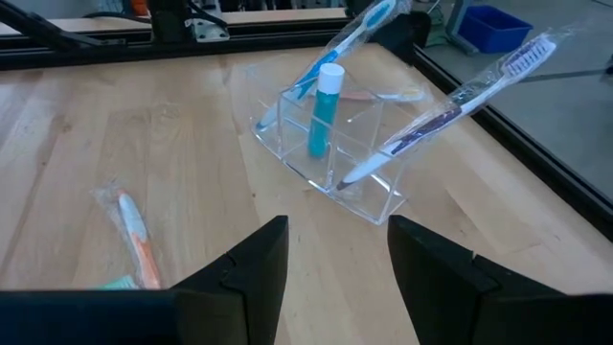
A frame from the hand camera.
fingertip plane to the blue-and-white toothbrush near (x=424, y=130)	0.10 meters
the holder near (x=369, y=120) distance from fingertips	0.30 meters
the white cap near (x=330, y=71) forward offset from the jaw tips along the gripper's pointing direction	0.19 meters
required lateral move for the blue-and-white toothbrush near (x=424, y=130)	right
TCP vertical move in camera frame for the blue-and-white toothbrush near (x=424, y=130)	up
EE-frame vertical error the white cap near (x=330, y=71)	up: 0.04 meters
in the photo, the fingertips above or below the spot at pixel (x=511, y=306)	above
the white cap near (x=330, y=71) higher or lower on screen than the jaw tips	higher
